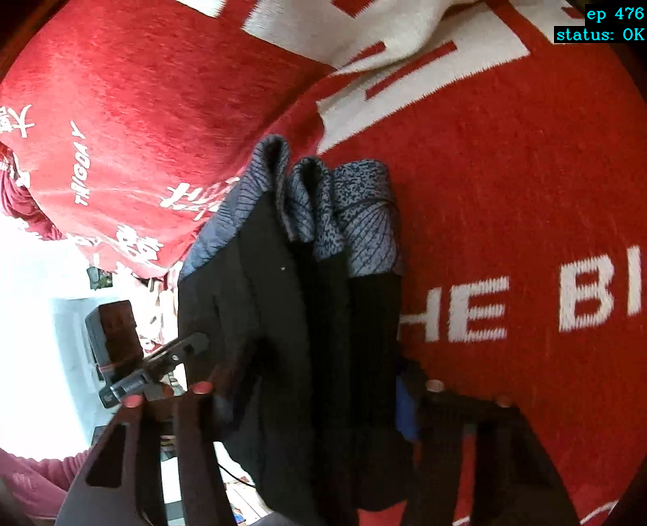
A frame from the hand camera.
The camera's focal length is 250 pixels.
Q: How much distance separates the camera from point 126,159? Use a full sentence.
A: From where the picture was taken, point 126,159 is about 0.213 metres away.
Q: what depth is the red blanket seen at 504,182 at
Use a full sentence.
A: The distance between the lens and the red blanket seen at 504,182 is 0.079 metres.
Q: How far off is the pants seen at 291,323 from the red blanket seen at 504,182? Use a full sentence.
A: The red blanket seen at 504,182 and the pants seen at 291,323 sit about 0.111 metres from each other.
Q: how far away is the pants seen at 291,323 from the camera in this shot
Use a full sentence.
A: The distance from the camera to the pants seen at 291,323 is 0.098 metres.
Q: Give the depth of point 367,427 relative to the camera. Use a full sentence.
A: In this image, the depth of point 367,427 is roughly 0.087 metres.
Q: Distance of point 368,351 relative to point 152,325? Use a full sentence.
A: The straight-line distance between point 152,325 and point 368,351 is 1.444 metres.
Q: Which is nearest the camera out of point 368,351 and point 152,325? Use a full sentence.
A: Point 368,351 and point 152,325 differ in depth, and the closer of them is point 368,351.
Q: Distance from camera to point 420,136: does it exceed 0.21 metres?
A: no
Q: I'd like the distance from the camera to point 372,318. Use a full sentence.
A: Point 372,318 sits 0.094 metres from the camera.
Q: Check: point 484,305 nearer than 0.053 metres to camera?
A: no
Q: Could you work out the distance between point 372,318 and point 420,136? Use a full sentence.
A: distance from point 372,318 to point 420,136 is roughly 0.100 metres
